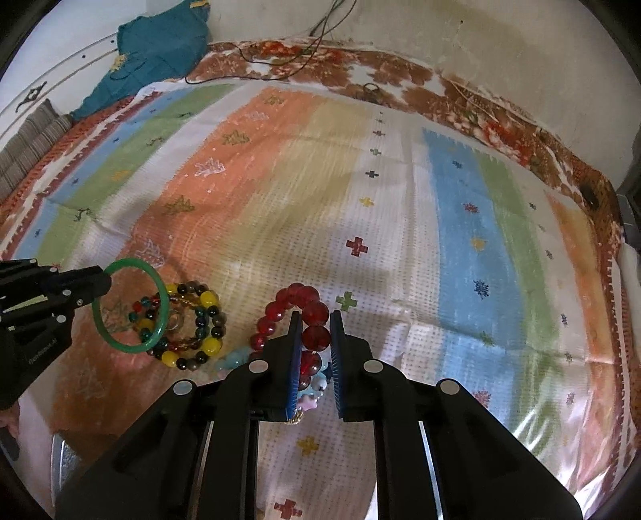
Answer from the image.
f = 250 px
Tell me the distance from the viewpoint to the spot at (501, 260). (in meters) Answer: From the viewpoint of this photo, the spot at (501, 260) is 0.239 m away.
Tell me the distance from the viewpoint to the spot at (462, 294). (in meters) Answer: From the viewpoint of this photo, the spot at (462, 294) is 0.207 m away.
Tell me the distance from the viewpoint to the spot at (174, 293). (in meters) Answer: From the viewpoint of this photo, the spot at (174, 293) is 0.179 m away.
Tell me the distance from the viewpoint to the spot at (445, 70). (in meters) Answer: From the viewpoint of this photo, the spot at (445, 70) is 0.496 m away.
